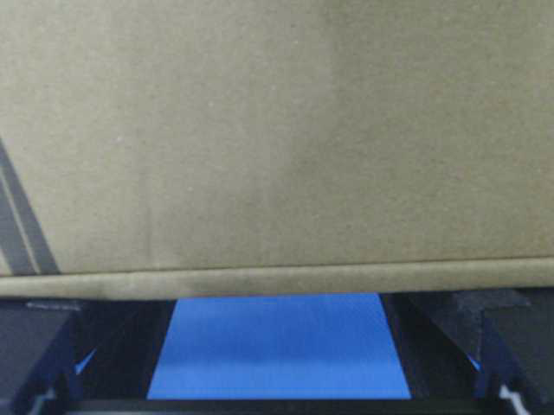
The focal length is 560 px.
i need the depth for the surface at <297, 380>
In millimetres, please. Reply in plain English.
The surface at <297, 380> appears at a camera distance of 198 millimetres.
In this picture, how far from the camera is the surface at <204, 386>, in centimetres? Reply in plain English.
Measured from the camera, the surface at <204, 386> is 19.8 centimetres away.
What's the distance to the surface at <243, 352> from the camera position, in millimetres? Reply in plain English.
The surface at <243, 352> is at a depth of 200 millimetres.
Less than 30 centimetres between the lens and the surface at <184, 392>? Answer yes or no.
yes
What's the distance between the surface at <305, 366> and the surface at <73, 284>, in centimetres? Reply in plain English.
The real-world distance between the surface at <305, 366> and the surface at <73, 284> is approximately 12.3 centimetres.
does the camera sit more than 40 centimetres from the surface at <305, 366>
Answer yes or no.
no
